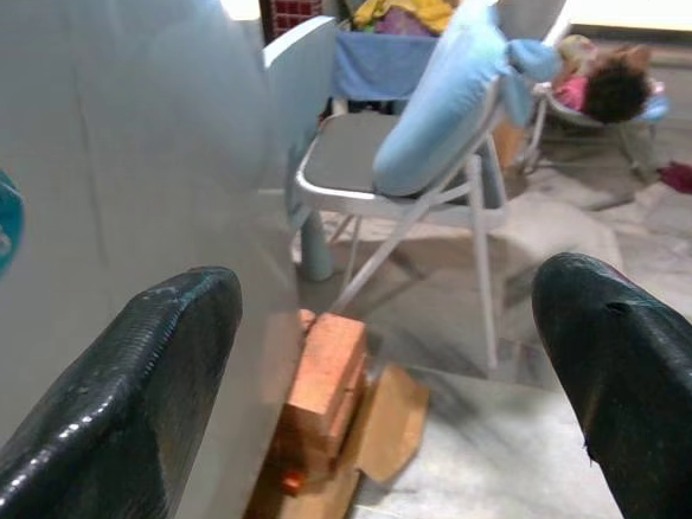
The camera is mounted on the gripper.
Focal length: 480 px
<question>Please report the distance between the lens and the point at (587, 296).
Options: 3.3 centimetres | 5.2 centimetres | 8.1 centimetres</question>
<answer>8.1 centimetres</answer>
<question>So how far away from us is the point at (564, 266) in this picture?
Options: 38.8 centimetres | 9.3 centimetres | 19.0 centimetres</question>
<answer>9.3 centimetres</answer>
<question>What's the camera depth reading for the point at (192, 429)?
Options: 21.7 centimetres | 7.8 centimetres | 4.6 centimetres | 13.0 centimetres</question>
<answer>7.8 centimetres</answer>
